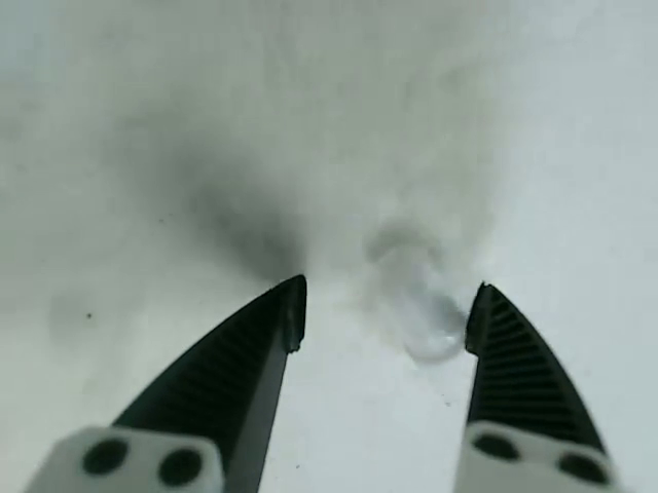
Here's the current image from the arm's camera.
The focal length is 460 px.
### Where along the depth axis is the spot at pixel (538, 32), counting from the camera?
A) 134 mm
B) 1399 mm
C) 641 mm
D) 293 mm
A)

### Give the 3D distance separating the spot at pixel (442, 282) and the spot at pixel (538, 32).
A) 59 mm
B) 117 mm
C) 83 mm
C)

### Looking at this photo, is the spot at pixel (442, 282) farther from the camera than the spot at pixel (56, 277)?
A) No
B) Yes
B)

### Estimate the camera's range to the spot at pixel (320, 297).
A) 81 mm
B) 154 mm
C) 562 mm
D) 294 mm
B)

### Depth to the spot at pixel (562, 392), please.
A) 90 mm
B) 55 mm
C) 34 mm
A)

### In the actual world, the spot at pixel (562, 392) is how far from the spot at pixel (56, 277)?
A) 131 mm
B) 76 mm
A)

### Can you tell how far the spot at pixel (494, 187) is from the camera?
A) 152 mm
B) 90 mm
A)

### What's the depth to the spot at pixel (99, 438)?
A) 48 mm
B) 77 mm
B)

